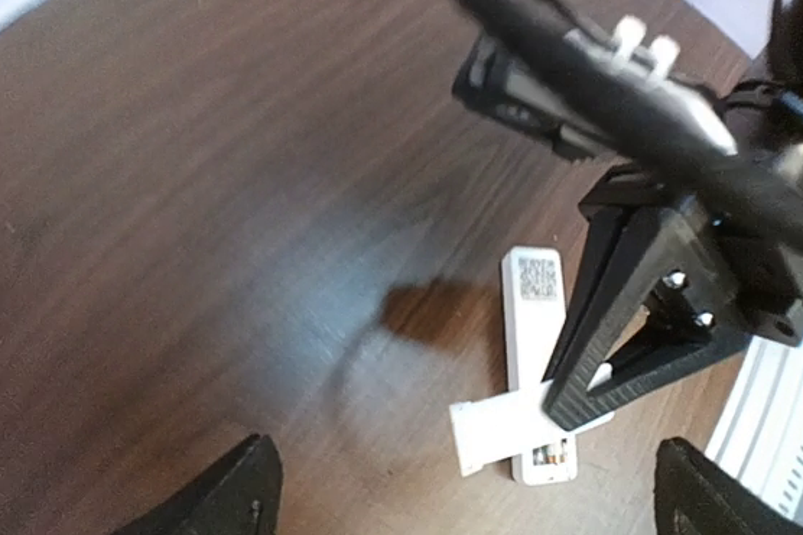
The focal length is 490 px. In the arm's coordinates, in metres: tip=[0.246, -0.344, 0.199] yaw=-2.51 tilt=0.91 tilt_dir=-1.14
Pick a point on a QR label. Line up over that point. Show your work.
QR label: at (537, 271)
Spot straight below the gripper: (384, 449)
Offset right in the picture ≈ 0.090 m
Offset up in the picture ≈ 0.113 m
Picture right, in the arm's axes = (cos(yaw), sin(yaw)) = (cos(-2.51), sin(-2.51)) = (-0.807, -0.590)
Picture up, in the arm's axes = (-sin(yaw), cos(yaw)) = (0.590, -0.807)
Move = offset right * picture right + offset up * picture up = 0.090 * (-0.807, -0.590) + 0.113 * (0.590, -0.807) = (-0.006, -0.144) m
Goal = tip + move = (0.246, -0.344) + (-0.006, -0.144) = (0.240, -0.488) m
Length of the move = sqrt((-0.006)^2 + (-0.144)^2) = 0.144 m
Lined up before the move (within 0.02 m)? 0.144 >= 0.02, so no
